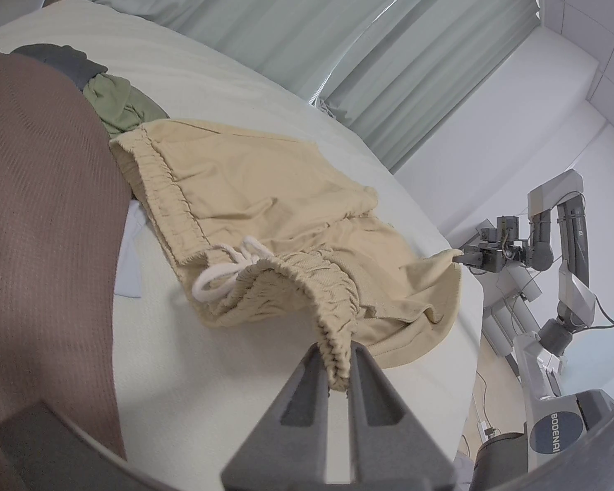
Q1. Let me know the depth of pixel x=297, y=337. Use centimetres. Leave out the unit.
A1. 17.6

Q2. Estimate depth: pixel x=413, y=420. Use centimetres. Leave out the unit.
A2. 4.6

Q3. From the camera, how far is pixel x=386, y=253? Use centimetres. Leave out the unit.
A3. 38.2

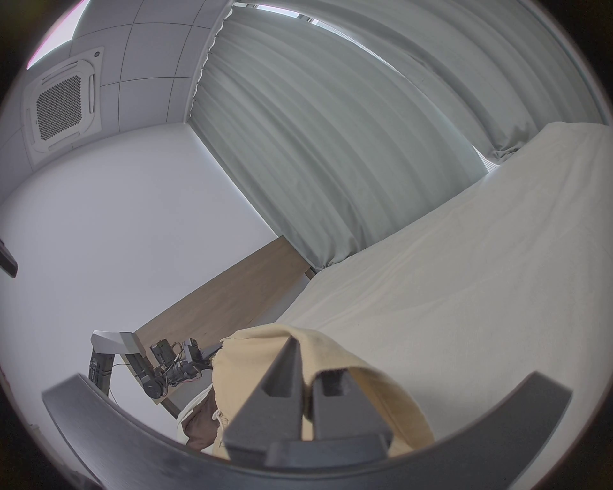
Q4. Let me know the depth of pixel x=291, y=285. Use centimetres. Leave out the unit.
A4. 130.5

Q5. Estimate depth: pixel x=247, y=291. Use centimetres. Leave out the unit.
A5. 111.0

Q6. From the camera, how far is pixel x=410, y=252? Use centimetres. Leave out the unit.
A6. 58.6

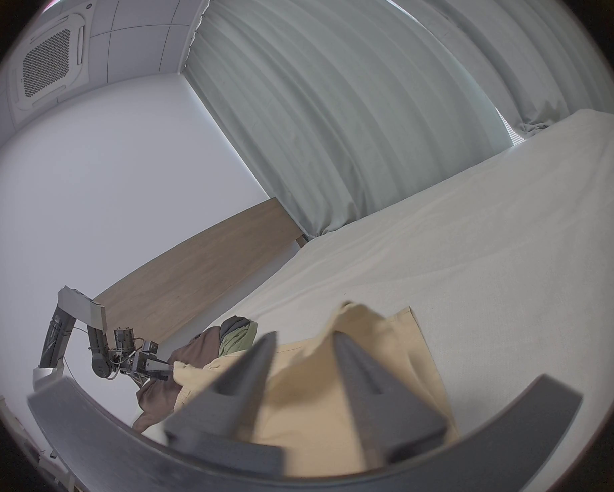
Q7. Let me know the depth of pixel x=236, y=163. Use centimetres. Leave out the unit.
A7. 133.2

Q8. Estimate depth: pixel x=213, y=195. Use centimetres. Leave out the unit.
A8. 114.0

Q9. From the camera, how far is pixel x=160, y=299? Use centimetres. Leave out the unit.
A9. 71.9

